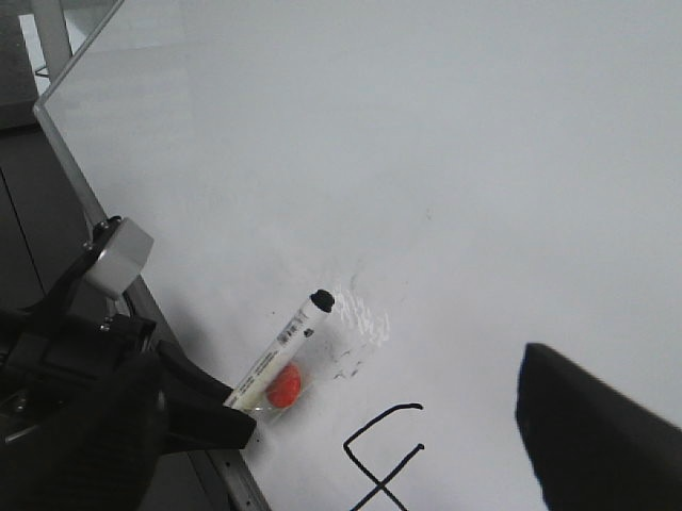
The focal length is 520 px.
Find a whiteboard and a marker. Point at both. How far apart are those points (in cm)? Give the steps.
Whiteboard: at (458, 165), depth ≈ 36.3 cm
Marker: at (315, 308), depth ≈ 33.6 cm
Difference in the image plane ≈ 13.7 cm
Depth difference = 36.3 - 33.6 = 2.7 cm
Distance = √(difference in the image plane² + depth difference²) = √(13.7² + 2.7²) = 14.0 cm
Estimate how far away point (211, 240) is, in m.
0.47
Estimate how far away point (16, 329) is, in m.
0.27
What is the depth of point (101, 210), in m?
0.59
